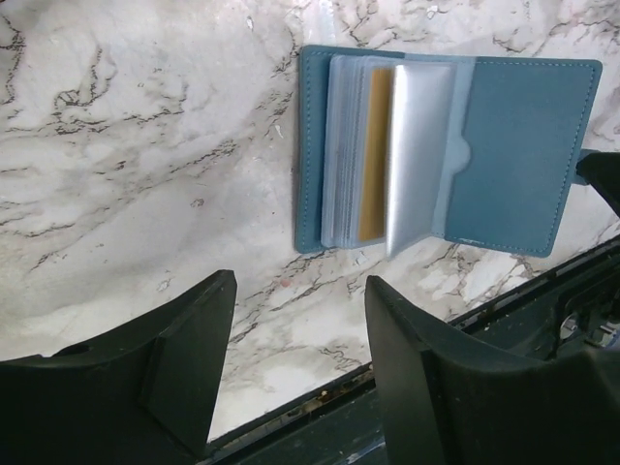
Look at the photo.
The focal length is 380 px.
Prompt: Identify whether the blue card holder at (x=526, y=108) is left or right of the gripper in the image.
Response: Right

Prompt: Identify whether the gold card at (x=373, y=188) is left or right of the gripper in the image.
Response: Right

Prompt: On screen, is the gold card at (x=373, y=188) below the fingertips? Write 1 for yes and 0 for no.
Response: 0

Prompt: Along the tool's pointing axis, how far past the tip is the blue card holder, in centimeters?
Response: 9.6 centimetres

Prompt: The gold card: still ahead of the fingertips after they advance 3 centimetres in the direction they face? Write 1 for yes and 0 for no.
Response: 1

